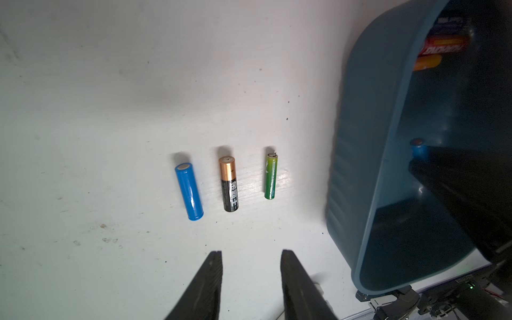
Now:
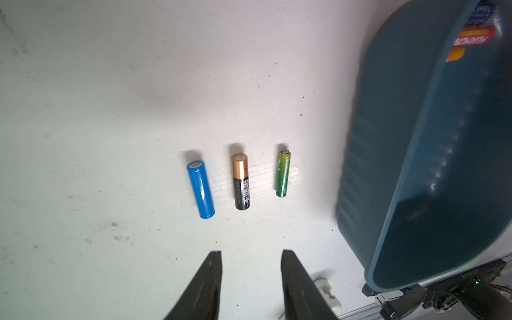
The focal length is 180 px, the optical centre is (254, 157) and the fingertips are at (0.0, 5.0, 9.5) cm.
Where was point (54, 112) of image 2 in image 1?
[44, 114]
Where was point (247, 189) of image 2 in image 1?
[235, 191]
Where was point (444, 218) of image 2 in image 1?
[432, 221]
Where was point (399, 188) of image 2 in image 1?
[379, 188]
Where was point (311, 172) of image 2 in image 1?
[299, 174]
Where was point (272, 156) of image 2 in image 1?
[260, 159]
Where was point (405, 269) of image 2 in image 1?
[392, 271]
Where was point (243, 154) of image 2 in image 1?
[230, 157]
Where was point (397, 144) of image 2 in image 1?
[375, 145]
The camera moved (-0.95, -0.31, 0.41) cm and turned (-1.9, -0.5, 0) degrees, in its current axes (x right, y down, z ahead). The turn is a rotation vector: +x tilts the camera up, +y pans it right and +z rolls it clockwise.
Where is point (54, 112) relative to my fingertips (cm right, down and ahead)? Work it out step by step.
Match in image 1: (44, 114)
Lens distortion: small
Corrected for the turn = (44, 114) rotated by (1.9, 0.5, 0) degrees = (46, 108)
Disparity in x = 46 - 54 = -8 px, too small to triangulate
Estimated depth ≈ 11.3 cm
Right of the camera ≈ -12.7 cm
Down from the camera ≈ -2.7 cm
Offset = (right, down, depth) - fingertips = (-12.7, -2.7, 11.3) - (0.0, 5.0, 9.5) = (-12.7, -7.7, 1.8) cm
Between the fingers? no
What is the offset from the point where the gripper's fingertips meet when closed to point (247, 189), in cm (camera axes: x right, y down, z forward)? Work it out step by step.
Match in image 1: (235, 191)
Lens distortion: small
Corrected for the turn = (235, 191) rotated by (1.9, 0.5, 0) degrees = (237, 185)
Disparity in x = 237 - 247 = -10 px
Pixels from centre = 237 - 254 = -17 px
Depth = (focal length · move right - pixels from centre · move ahead) / disparity = (180 · (-0.95) - (-17) · 0.41) / (-10) = (-171 - (-6.97)) / (-10) = -164.03 / (-10) = 16.4 cm
Right of the camera ≈ -0.6 cm
Down from the camera ≈ 2.7 cm
Offset = (right, down, depth) - fingertips = (-0.6, 2.7, 16.4) - (0.0, 5.0, 9.5) = (-0.6, -2.3, 6.9) cm
Between the fingers? no
